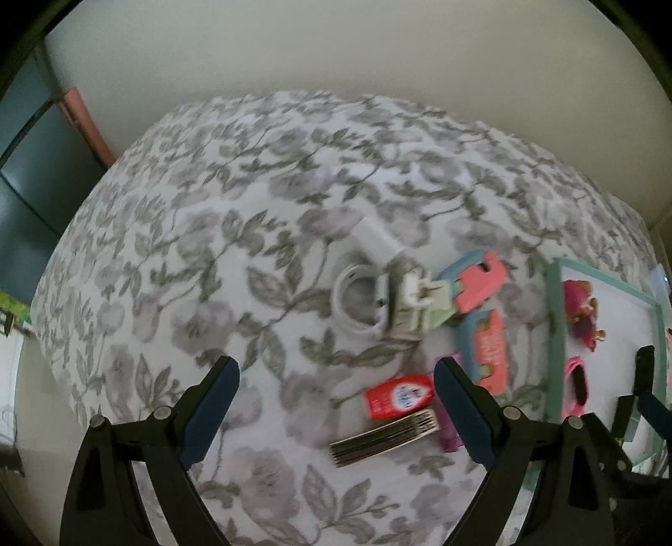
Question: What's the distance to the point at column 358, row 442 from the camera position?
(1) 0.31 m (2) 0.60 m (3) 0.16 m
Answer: (3)

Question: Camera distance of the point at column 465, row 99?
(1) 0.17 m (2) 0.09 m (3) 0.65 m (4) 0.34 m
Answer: (4)

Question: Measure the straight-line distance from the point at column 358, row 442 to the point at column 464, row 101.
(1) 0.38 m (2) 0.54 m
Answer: (2)

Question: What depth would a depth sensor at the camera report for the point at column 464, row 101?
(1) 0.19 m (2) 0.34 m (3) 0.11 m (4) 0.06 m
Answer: (2)

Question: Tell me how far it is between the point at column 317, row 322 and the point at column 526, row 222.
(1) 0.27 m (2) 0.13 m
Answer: (1)

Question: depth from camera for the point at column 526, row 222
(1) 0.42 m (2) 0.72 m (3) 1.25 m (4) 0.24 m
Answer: (4)

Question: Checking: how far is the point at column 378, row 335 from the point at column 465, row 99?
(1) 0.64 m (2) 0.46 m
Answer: (2)

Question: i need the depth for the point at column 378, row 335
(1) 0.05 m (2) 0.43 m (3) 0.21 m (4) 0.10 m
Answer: (3)

